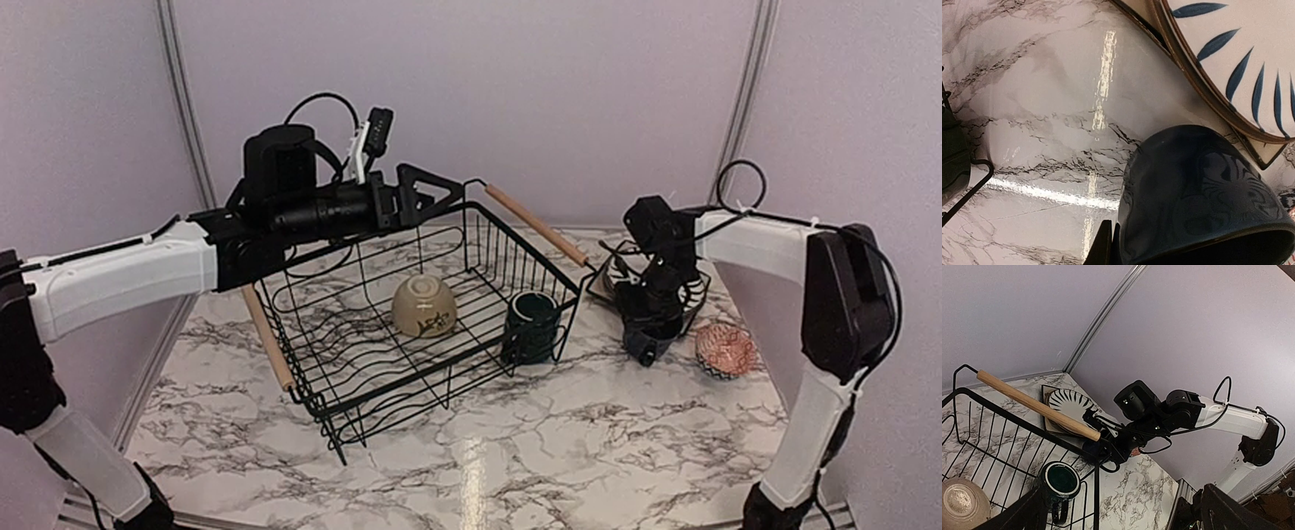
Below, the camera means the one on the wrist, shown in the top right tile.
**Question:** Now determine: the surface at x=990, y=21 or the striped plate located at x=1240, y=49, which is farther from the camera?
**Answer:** the surface at x=990, y=21

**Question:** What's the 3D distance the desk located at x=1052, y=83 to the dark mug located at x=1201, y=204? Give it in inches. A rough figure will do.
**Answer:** about 5 inches

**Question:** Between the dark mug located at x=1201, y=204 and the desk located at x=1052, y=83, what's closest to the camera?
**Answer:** the dark mug

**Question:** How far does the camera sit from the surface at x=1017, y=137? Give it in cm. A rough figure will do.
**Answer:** about 15 centimetres

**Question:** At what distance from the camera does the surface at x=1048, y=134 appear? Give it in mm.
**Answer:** about 145 millimetres

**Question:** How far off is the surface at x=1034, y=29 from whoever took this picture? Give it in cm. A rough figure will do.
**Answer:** about 13 centimetres

